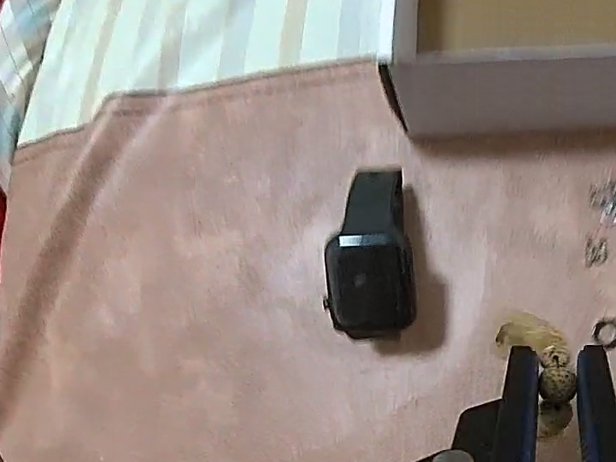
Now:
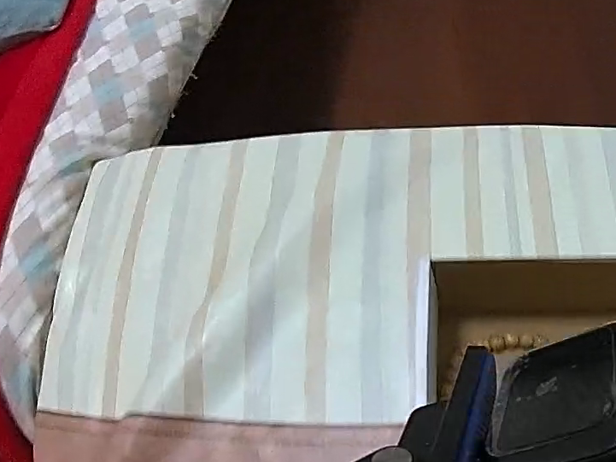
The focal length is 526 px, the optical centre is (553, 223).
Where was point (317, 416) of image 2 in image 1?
[291, 57]
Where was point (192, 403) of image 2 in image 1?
[167, 74]
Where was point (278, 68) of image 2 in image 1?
out of view
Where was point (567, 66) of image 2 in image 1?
out of view
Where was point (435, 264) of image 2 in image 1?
out of view
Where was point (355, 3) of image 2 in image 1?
out of view
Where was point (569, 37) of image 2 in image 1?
out of view
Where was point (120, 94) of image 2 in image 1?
out of view
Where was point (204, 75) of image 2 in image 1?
out of view
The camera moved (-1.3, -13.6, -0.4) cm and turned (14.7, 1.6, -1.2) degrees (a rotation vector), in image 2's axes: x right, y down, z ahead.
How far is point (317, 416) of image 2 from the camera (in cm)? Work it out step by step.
In image 1: (291, 57)
Lens distortion: too large to triangulate
Estimated depth ≈ 26.5 cm
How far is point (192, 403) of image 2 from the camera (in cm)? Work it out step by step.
In image 1: (167, 74)
Lens distortion: too large to triangulate
Estimated depth ≈ 24.6 cm
